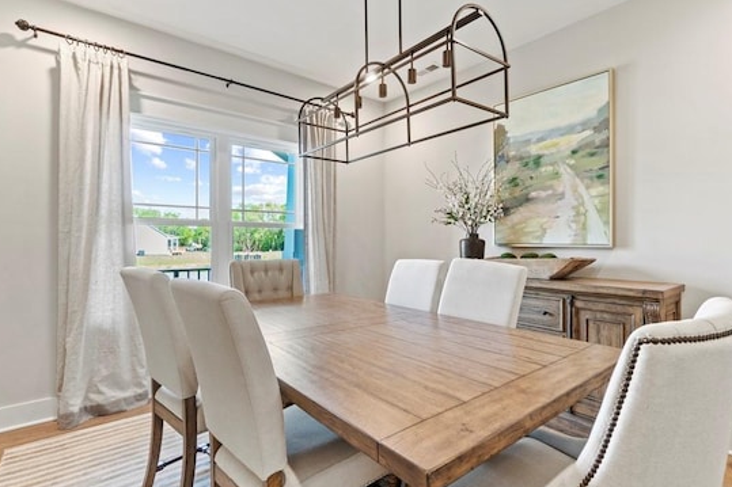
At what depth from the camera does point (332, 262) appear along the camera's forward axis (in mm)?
3886

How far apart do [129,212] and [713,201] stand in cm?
382

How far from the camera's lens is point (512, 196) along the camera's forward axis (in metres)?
3.08

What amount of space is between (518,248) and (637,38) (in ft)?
5.35

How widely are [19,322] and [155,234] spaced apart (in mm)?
982

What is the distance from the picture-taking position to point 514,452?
116cm

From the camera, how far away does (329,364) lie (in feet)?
4.34

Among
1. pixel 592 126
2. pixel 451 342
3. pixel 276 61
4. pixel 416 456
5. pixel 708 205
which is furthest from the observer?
pixel 276 61

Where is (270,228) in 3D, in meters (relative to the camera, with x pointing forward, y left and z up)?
(3.84, 0.91, 0.14)

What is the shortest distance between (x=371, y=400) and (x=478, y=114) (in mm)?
3068

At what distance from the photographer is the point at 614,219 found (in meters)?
2.52

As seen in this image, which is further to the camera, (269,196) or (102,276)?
(269,196)

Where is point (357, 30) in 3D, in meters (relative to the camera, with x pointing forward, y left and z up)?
(3.00, 0.05, 1.64)

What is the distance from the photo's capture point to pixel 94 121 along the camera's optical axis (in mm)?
2811

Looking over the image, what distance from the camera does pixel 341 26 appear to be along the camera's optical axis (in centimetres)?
295

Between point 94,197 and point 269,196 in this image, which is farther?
point 269,196

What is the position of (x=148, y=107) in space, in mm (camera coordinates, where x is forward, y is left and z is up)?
(3102, 1655, 1042)

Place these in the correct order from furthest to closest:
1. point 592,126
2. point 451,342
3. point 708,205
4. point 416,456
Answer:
point 592,126 → point 708,205 → point 451,342 → point 416,456

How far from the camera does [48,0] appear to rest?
275 cm

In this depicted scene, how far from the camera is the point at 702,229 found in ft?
7.03

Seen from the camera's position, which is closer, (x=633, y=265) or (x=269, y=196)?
(x=633, y=265)

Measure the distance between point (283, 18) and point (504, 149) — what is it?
6.47 feet

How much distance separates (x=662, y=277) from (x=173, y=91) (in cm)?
378
